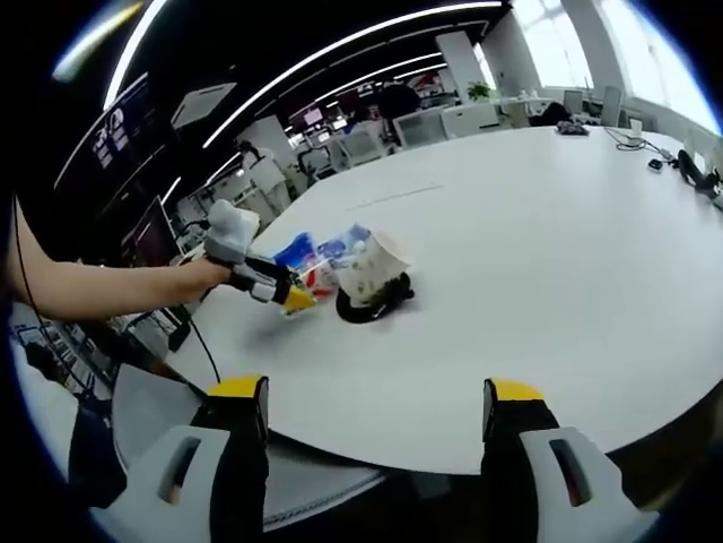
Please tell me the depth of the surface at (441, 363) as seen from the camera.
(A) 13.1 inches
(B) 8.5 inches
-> B
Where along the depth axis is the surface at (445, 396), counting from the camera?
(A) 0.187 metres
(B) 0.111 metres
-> A
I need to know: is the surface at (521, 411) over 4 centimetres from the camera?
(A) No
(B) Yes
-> B
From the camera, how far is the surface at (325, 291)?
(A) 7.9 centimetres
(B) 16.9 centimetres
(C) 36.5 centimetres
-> C
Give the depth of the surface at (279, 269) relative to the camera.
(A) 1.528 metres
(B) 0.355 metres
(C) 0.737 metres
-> B
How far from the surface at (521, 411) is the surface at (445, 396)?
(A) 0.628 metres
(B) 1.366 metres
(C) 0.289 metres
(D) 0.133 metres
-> D
